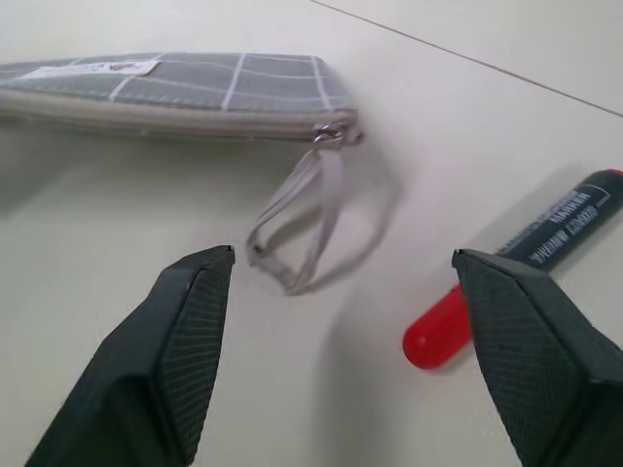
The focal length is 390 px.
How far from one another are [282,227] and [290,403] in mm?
70

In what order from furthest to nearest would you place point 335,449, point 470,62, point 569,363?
point 470,62, point 335,449, point 569,363

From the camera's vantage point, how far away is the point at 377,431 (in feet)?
0.374

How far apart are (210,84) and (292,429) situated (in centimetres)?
13.1

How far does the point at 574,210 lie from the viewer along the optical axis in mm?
147

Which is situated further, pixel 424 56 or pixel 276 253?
pixel 424 56

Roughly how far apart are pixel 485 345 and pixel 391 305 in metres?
0.056

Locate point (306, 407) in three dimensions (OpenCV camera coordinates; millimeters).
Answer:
(0, 54, 118)

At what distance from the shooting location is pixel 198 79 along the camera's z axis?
15.9 centimetres

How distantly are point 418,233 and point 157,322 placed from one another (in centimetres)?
11.8

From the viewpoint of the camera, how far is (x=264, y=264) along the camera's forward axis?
0.151 meters

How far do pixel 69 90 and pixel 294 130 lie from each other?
0.274 ft

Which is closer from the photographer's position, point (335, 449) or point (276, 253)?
point (335, 449)

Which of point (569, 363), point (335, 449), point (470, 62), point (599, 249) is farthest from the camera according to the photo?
point (470, 62)

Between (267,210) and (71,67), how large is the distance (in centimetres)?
10.2

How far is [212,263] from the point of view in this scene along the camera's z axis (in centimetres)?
8.2

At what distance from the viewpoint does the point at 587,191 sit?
0.152 metres

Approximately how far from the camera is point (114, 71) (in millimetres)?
157

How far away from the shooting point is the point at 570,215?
14.6cm

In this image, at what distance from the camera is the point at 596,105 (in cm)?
20.3

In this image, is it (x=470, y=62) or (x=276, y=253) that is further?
(x=470, y=62)

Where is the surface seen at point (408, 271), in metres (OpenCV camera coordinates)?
(0.038, 0.015, 0.146)

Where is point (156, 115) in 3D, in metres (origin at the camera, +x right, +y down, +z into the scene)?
(-0.054, -0.042, 0.136)
